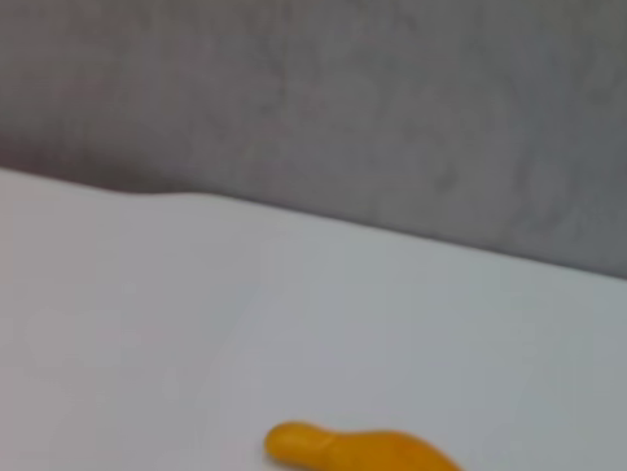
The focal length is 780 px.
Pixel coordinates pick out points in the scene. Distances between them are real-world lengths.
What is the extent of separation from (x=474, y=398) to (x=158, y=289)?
0.560 ft

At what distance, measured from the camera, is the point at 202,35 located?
1.513 feet

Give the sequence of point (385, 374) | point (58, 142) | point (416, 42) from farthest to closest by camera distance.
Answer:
point (58, 142)
point (416, 42)
point (385, 374)

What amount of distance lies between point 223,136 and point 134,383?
0.19m

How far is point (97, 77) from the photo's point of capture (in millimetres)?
484

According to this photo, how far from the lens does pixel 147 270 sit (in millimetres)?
427

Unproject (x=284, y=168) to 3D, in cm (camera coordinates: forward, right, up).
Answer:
(49.1, -1.8, 4.2)

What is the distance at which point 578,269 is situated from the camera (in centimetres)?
50.4

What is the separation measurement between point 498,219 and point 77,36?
27.6 cm

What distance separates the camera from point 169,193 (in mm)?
506

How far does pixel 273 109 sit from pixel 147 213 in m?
0.10

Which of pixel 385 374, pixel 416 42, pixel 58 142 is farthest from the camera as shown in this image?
pixel 58 142

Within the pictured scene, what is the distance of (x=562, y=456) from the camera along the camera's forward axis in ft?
1.15

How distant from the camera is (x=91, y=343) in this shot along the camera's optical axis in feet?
1.20

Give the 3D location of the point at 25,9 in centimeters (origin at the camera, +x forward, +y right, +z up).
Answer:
(47.3, -16.6, 13.0)

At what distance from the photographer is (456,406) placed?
0.37 metres

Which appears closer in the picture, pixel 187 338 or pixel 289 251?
pixel 187 338

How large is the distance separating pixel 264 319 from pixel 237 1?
180 millimetres

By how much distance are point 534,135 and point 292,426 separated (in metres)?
0.23

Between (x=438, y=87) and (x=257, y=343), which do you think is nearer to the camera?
(x=257, y=343)

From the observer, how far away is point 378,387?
37.2 cm

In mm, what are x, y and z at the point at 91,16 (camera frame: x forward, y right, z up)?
(468, -127, 126)

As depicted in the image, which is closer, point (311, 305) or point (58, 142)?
point (311, 305)
